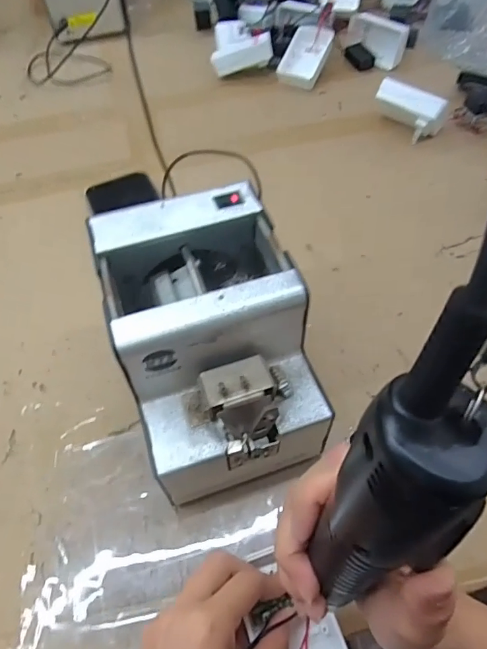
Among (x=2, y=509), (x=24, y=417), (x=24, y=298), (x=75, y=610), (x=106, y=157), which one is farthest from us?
(x=106, y=157)

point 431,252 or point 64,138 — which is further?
point 64,138

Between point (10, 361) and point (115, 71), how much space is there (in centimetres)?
53.6

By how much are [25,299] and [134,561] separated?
0.939 feet

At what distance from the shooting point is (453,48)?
29.09 inches

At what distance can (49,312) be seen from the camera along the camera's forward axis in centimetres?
47.2

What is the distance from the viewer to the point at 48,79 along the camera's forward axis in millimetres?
721

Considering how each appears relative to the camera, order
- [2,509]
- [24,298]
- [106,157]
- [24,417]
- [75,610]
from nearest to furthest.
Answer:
[75,610] → [2,509] → [24,417] → [24,298] → [106,157]

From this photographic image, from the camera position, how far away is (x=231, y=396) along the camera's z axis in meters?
0.298

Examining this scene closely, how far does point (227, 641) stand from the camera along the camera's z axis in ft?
0.802

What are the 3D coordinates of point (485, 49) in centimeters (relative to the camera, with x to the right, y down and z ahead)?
(36.6, -41.7, 70.3)

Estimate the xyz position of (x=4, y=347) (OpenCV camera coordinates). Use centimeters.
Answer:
(-22.7, 2.2, 44.2)

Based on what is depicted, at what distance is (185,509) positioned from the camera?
355 mm

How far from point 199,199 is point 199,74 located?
0.463 meters

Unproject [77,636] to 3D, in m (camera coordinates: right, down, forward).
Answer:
(-0.111, 0.209, 0.311)

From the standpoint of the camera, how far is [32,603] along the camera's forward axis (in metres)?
0.324

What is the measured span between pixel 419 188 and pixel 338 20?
1.187 feet

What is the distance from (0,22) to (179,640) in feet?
3.588

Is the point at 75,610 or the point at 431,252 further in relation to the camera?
the point at 431,252

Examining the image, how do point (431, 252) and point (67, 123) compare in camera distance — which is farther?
point (67, 123)

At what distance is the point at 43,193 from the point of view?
57.0cm

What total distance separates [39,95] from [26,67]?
0.094 m

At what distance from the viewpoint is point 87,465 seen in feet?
1.235
